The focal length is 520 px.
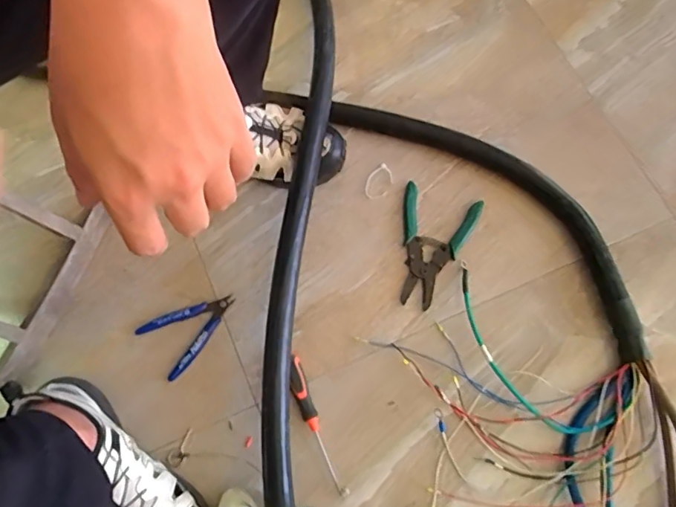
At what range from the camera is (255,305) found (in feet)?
2.160

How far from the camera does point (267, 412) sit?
57.3 cm

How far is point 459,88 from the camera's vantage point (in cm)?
77.6

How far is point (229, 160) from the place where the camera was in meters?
0.274

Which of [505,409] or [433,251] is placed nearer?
[505,409]

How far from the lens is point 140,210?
24.6cm

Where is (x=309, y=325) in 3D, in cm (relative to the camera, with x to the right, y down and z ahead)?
(-3.7, 9.2, 66.3)

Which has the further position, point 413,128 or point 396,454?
point 413,128

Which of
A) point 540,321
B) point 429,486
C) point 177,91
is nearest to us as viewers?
point 177,91

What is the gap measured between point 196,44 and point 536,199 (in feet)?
1.896

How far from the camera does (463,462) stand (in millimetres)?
605

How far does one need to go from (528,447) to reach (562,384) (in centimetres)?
8.8

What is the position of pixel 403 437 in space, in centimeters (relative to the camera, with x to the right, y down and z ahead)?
(7.8, 21.9, 61.7)

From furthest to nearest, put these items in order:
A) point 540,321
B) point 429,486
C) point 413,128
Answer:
1. point 413,128
2. point 540,321
3. point 429,486

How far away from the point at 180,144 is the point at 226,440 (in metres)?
0.471

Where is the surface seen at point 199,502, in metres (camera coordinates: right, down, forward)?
(-0.154, 0.277, 0.576)

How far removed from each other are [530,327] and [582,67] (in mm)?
415

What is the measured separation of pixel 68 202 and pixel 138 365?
0.761 ft

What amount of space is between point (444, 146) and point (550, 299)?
0.252 metres

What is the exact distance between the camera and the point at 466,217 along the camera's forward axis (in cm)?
68.6

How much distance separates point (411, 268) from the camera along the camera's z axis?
0.675 metres

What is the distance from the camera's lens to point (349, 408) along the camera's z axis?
24.75 inches

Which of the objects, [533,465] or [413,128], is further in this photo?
[413,128]
